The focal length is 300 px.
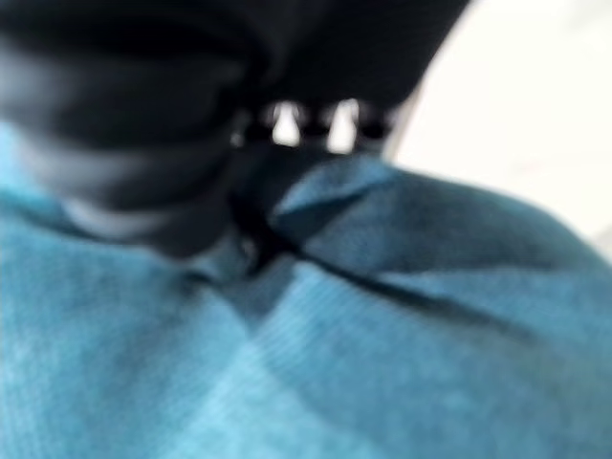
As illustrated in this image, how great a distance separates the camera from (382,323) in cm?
6.5

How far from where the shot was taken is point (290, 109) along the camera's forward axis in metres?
0.07

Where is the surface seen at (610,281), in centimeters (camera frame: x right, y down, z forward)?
(7.6, 0.9, 7.1)

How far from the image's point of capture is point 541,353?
6.6 centimetres

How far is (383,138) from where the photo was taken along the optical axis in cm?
9.8

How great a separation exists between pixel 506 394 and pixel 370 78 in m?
0.07

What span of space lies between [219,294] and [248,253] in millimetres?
13

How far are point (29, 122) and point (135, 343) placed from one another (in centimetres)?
4.9

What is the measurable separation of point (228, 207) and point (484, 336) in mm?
63

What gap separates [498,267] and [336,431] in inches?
1.99

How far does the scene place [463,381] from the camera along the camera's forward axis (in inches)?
2.38

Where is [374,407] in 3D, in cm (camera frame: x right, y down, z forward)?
(1.7, 3.3, 6.1)

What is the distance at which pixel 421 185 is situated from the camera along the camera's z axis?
7.5 cm

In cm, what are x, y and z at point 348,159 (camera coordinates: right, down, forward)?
(1.5, -2.2, 7.7)

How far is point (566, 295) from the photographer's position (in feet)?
0.23

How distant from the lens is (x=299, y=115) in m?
0.08

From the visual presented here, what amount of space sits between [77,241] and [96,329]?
2.4cm

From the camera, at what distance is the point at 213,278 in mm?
77
